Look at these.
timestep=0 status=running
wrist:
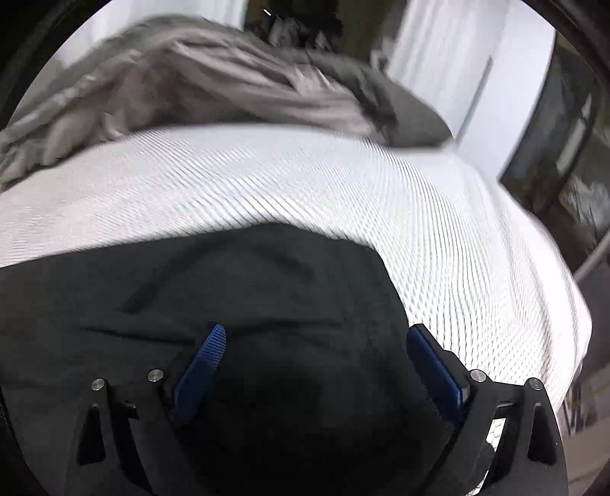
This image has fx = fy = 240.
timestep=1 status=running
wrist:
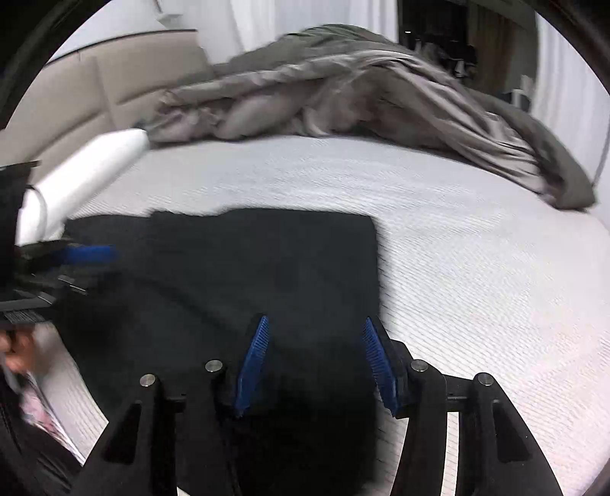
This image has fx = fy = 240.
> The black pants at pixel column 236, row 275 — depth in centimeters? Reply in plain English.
Seen from the camera, the black pants at pixel column 236, row 275 lie at a depth of 18.9 cm.
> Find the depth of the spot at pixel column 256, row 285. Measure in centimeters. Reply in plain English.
In camera coordinates, the spot at pixel column 256, row 285 has a depth of 18.1 cm.
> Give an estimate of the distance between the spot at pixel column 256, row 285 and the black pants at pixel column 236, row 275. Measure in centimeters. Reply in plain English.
Between the spot at pixel column 256, row 285 and the black pants at pixel column 236, row 275, the distance is 2.1 cm.
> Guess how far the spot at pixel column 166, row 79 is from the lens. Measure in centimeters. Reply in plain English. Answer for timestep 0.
The distance between the lens and the spot at pixel column 166, row 79 is 39.6 cm.
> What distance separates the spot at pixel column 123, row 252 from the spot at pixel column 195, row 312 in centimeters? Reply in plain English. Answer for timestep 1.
The spot at pixel column 123, row 252 and the spot at pixel column 195, row 312 are 14.8 cm apart.
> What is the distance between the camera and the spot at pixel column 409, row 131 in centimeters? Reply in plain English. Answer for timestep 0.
Looking through the camera, the spot at pixel column 409, row 131 is about 58.8 cm away.
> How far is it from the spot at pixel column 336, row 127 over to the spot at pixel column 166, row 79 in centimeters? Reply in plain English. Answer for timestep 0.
From the spot at pixel column 336, row 127 to the spot at pixel column 166, row 79 it is 51.0 cm.
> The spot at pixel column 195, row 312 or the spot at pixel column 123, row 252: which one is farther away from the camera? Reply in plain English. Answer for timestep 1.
Of the spot at pixel column 195, row 312 and the spot at pixel column 123, row 252, the one with the larger depth is the spot at pixel column 123, row 252.
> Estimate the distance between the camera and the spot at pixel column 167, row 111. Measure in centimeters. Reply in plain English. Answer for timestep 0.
The distance between the lens and the spot at pixel column 167, row 111 is 49.7 cm.
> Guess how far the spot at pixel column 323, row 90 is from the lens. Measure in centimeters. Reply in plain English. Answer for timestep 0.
The z-distance from the camera to the spot at pixel column 323, row 90 is 57.3 cm.
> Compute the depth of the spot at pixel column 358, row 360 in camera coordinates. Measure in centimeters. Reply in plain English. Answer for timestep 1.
The distance between the lens and the spot at pixel column 358, row 360 is 13.8 cm.
